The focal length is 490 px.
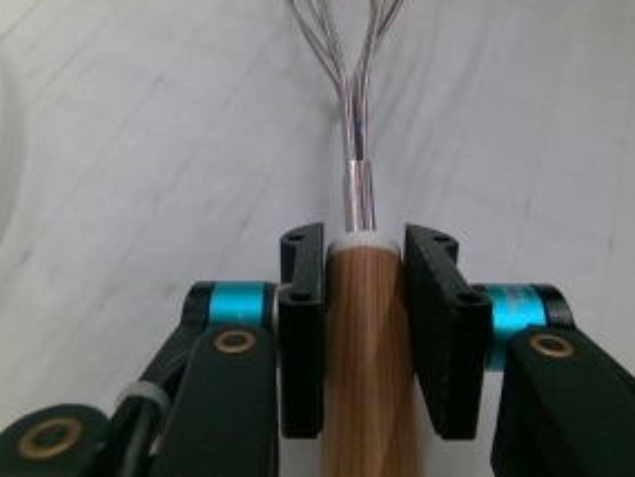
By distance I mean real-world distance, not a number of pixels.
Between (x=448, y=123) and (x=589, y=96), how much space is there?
0.169ft

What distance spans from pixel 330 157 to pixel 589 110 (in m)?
0.09

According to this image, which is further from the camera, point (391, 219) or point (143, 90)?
point (143, 90)

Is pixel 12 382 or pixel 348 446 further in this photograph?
pixel 12 382

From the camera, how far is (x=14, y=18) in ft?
0.54

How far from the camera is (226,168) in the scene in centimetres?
14.1

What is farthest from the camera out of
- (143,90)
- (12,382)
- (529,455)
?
(143,90)

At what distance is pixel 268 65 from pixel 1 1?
0.10 m

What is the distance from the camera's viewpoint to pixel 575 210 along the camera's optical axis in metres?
0.14

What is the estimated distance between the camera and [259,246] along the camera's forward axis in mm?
130

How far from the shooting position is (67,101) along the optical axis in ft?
0.49

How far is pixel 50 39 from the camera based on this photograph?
161mm

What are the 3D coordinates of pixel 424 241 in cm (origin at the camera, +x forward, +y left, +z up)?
(9.2, -2.0, -0.1)

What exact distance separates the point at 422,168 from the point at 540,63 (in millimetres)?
65

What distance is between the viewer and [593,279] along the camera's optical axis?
13.0 cm

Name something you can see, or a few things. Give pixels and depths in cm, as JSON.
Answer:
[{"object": "handle", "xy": [370, 366], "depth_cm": 8.0}]

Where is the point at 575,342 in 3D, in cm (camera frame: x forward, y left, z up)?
(6.9, -3.7, -1.5)

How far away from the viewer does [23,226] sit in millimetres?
129
